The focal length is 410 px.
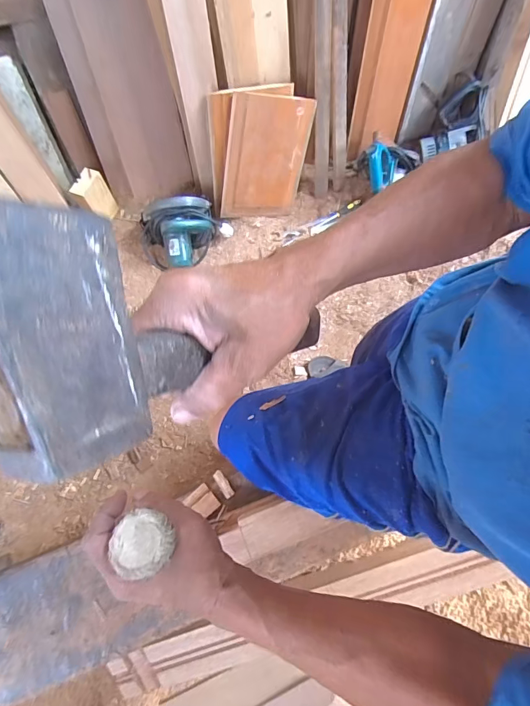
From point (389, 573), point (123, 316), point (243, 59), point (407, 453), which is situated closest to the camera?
point (123, 316)

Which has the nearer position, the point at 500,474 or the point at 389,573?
the point at 500,474

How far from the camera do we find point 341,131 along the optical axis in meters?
1.350

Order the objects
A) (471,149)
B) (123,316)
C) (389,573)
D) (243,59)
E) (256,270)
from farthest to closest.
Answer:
(243,59) → (389,573) → (471,149) → (256,270) → (123,316)

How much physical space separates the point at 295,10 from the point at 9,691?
154.9 centimetres

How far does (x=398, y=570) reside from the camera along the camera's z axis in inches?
31.30

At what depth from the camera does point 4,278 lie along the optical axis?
0.494 feet

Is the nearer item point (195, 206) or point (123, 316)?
point (123, 316)

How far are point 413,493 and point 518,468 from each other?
0.547 feet

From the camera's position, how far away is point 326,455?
495mm

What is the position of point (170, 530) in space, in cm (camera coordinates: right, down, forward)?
(-7.4, 13.9, 31.9)

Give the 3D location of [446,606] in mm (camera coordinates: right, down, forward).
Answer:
(358, 502, 807)

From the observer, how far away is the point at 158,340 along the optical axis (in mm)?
221

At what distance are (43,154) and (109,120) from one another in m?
0.260

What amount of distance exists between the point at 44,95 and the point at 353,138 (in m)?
1.036

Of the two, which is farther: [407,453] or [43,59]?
[43,59]

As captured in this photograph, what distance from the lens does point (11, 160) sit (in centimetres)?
108.9

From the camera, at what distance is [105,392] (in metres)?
0.179

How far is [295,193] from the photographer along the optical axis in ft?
4.752

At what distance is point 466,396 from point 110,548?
12.76 inches

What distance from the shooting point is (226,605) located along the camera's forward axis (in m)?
0.330

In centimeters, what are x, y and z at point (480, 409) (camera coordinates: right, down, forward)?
(18.5, 4.9, 35.1)

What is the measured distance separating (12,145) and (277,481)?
1.125 m
